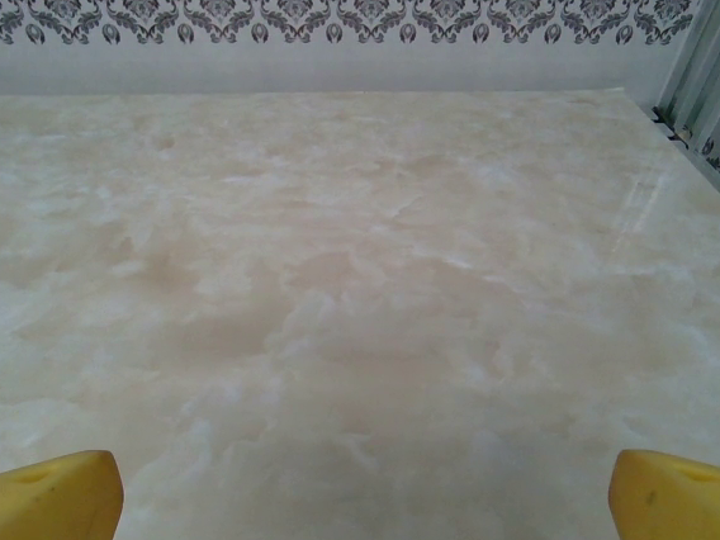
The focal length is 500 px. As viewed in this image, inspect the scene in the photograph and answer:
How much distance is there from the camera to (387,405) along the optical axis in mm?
204

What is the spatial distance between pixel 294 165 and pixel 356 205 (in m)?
0.062

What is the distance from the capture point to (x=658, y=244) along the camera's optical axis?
0.923 ft

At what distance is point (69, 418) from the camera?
199 mm

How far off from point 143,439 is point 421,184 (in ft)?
0.712

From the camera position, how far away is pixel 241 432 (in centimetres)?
19.5

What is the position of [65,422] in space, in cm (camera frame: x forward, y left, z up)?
(19.8, 11.9, -6.1)

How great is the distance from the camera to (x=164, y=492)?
177 mm

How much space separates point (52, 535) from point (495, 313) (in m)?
0.203

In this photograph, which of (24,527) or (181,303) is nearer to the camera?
(24,527)

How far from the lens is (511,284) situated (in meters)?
0.257

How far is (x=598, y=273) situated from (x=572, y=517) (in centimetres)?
13.7

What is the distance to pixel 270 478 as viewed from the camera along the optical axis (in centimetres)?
18.1

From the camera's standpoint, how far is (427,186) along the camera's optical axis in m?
0.321

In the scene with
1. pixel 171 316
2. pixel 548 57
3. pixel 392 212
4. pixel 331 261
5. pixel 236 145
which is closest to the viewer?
pixel 171 316

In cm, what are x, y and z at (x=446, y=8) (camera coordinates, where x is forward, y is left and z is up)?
(39.9, -6.9, 20.7)

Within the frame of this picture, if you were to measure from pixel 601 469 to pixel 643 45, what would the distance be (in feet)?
1.254

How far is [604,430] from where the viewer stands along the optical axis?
19.6 centimetres

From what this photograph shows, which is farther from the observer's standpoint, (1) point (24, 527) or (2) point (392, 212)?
(2) point (392, 212)

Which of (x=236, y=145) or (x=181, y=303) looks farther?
(x=236, y=145)

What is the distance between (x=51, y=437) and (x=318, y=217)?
0.566 ft

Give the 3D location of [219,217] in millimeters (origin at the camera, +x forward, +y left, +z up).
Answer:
(297, 83, 31)

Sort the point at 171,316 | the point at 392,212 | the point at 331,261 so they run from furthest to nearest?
the point at 392,212
the point at 331,261
the point at 171,316
